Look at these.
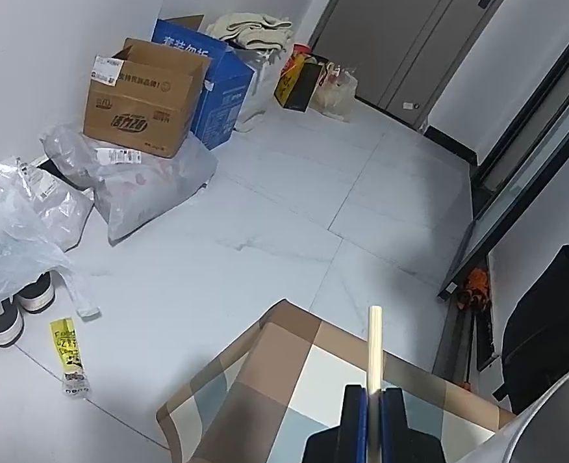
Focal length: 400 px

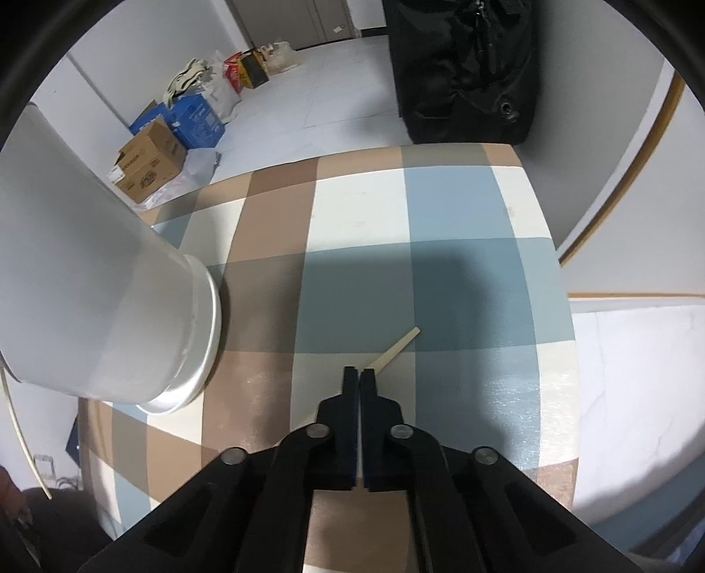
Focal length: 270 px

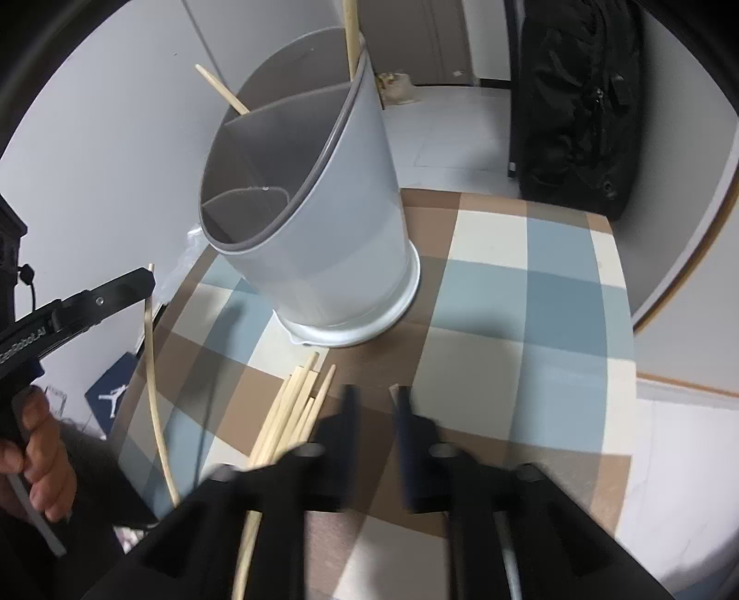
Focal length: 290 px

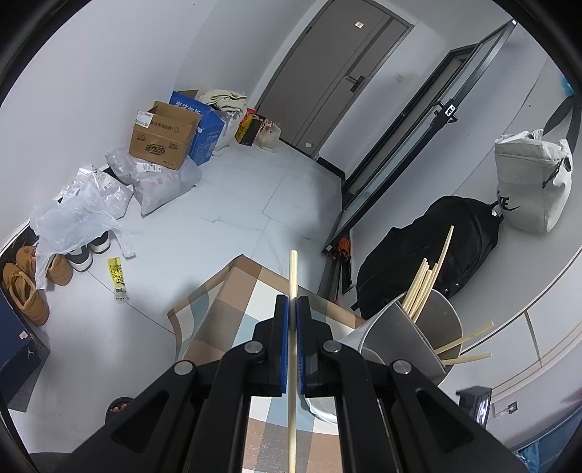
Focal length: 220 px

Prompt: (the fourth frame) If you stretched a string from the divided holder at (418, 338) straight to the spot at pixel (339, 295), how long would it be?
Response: around 85.4 centimeters

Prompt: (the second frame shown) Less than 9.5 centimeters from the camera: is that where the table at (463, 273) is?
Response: no

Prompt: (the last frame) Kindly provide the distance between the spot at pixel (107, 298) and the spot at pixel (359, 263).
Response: around 107.0 centimeters

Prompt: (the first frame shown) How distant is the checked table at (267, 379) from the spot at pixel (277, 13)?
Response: around 191.3 centimeters

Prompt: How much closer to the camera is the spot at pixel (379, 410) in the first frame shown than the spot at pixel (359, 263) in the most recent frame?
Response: 98.3 centimeters

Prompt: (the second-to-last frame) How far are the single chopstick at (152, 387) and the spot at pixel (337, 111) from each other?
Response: around 18.5 centimeters

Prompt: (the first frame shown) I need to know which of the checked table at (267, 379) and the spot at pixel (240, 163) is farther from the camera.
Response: the spot at pixel (240, 163)

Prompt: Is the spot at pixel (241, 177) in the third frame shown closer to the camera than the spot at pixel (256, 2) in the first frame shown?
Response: yes

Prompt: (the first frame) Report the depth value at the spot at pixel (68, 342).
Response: around 63.3 centimeters

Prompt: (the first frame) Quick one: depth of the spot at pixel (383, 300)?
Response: around 101.8 centimeters

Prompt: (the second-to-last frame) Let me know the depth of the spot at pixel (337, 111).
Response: around 9.8 centimeters

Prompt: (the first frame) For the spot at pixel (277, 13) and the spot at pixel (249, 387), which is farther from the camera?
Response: the spot at pixel (277, 13)

